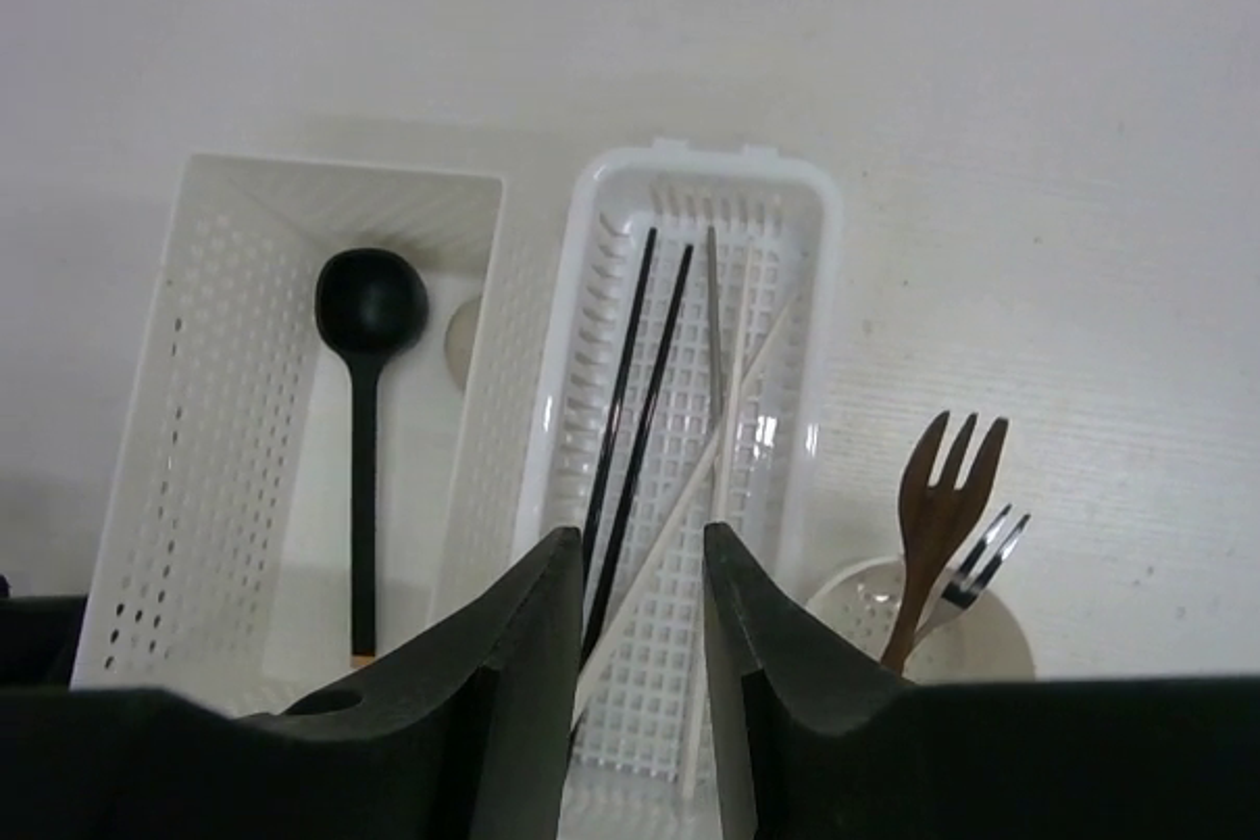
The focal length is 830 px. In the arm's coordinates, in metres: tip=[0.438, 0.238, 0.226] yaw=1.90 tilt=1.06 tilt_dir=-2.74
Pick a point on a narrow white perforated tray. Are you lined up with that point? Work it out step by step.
Narrow white perforated tray: pixel (775, 211)
Going straight down, the gripper lands at: (724, 568)
Error right in the image ~ 0.026 m
Error up in the image ~ 0.142 m
Image right, in the arm's axes = (cos(yaw), sin(yaw)) = (cos(1.90), sin(1.90)) = (-0.323, 0.946)
Image up, in the arm's axes = (-sin(yaw), cos(yaw)) = (-0.946, -0.323)
Move = error right * image right + error up * image up = 0.026 * (-0.323, 0.946) + 0.142 * (-0.946, -0.323) = (-0.143, -0.021) m
New position = tip + move = (0.438, 0.238) + (-0.143, -0.021) = (0.295, 0.217) m
Length of the move = sqrt((-0.143)**2 + (-0.021)**2) = 0.145 m
Lined up (within 0.02 m)? 0.145 >= 0.02, so no
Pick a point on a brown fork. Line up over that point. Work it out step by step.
Brown fork: pixel (938, 513)
Going straight down, the gripper lands at: (724, 568)
Error right in the image ~ 0.068 m
Error up in the image ~ 0.012 m
Image right, in the arm's axes = (cos(yaw), sin(yaw)) = (cos(1.90), sin(1.90)) = (-0.323, 0.946)
Image up, in the arm's axes = (-sin(yaw), cos(yaw)) = (-0.946, -0.323)
Move = error right * image right + error up * image up = 0.068 * (-0.323, 0.946) + 0.012 * (-0.946, -0.323) = (-0.033, 0.060) m
New position = tip + move = (0.438, 0.238) + (-0.033, 0.060) = (0.405, 0.298) m
Length of the move = sqrt((-0.033)**2 + 0.060**2) = 0.068 m
Lined up already (within 0.02 m)? 0.068 >= 0.02, so no
